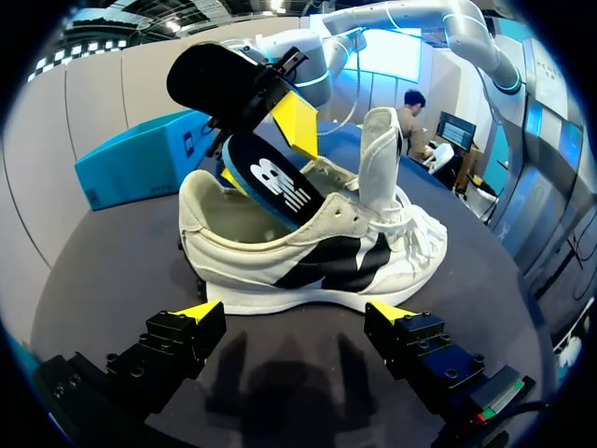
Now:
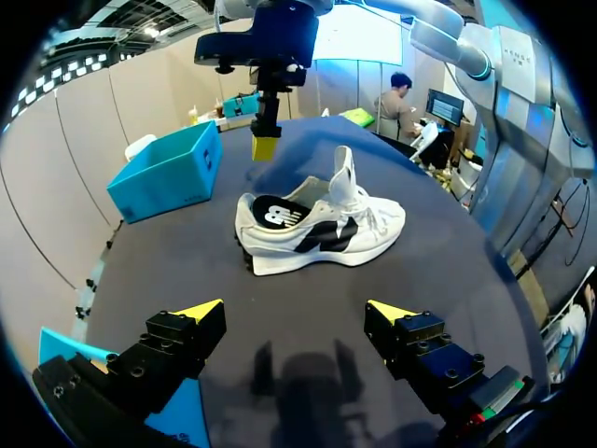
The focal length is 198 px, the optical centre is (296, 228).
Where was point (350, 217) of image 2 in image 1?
[381, 233]
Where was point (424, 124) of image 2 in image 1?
[434, 147]
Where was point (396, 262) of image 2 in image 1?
[431, 308]
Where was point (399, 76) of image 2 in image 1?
[413, 93]
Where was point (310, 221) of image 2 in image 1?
[311, 234]
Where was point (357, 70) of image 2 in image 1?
[371, 85]
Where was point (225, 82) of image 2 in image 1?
hidden
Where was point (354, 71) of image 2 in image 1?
[368, 85]
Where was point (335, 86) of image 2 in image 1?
[347, 98]
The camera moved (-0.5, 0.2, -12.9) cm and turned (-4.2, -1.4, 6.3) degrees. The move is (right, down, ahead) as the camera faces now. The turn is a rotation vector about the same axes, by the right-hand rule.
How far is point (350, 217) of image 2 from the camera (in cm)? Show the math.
In image 1: (381, 233)
Lens distortion: too large to triangulate
Depth ≈ 27.7 cm
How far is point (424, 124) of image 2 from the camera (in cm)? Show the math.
In image 1: (434, 147)
Lens distortion: too large to triangulate
Depth ≈ 187.8 cm
